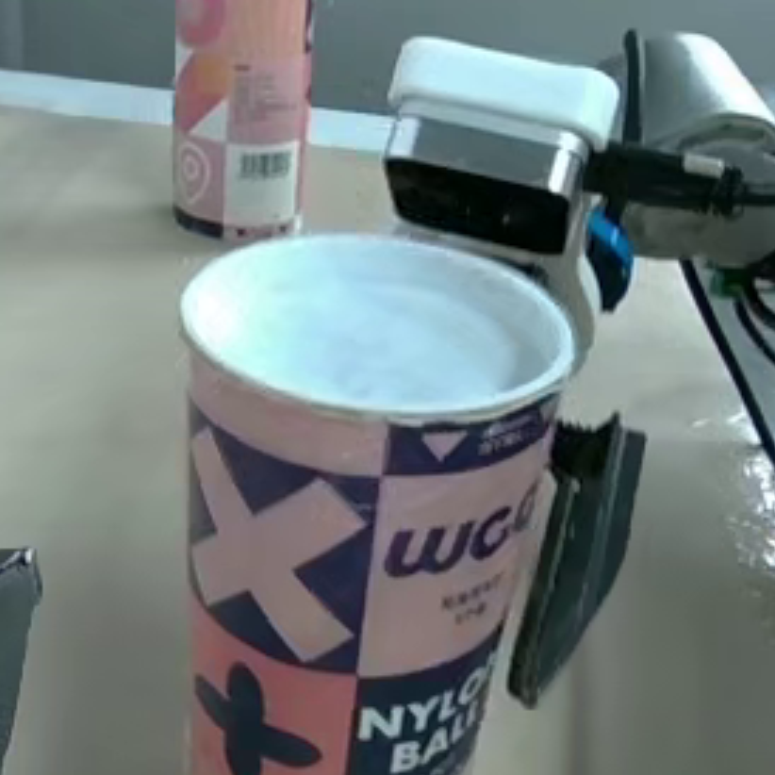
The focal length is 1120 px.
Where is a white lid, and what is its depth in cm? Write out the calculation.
Position in the image: (371, 326)
Edges: (182, 301), (572, 350)
Apparent size = sqrt((572 - 182)^2 + (350 - 301)^2) = 393 px
Actual size ≈ 6.5 cm
Distance from the camera = focal length * actual size / apparent size = 1120 * 6.5 / 393 = 18.5 cm
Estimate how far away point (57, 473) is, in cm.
38.5
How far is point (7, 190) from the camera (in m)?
0.608
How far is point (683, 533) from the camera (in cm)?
39.1
